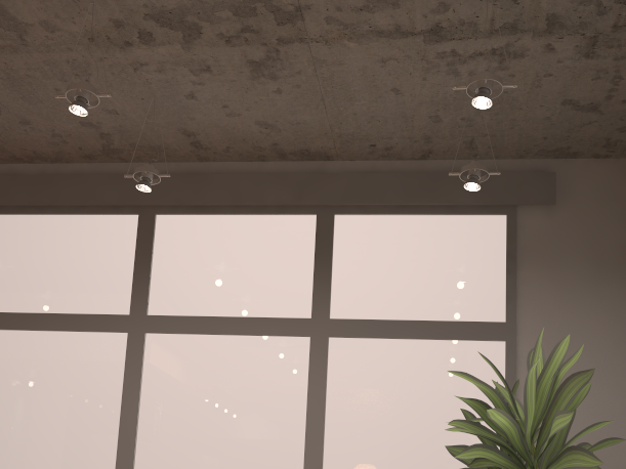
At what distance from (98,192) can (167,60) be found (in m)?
1.32

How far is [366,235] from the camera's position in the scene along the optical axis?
4.96 m

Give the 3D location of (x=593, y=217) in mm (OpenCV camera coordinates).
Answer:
(1473, -83, 4835)

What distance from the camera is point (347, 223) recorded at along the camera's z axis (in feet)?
16.4

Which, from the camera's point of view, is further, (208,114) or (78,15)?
(208,114)

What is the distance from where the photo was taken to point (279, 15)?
3755 millimetres

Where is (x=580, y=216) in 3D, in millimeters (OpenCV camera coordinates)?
(1406, -89, 4846)

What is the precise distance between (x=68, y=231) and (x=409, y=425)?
223 centimetres

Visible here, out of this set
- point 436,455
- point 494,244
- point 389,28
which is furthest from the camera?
point 494,244

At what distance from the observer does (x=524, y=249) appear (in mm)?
4826

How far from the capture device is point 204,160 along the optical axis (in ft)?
17.1

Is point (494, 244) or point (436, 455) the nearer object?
point (436, 455)

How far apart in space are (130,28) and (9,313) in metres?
2.01

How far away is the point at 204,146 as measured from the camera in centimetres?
502

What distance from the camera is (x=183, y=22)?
12.6 ft

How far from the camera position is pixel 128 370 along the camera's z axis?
16.0 ft

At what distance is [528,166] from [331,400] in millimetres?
1646

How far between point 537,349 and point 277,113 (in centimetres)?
206

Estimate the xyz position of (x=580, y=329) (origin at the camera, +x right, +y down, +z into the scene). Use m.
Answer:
(1.37, 0.49, 4.66)

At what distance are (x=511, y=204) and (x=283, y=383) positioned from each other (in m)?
1.54

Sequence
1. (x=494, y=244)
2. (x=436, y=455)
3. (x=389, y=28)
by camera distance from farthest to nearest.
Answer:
(x=494, y=244) → (x=436, y=455) → (x=389, y=28)

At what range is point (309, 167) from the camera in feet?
16.8

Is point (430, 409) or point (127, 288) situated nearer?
point (430, 409)
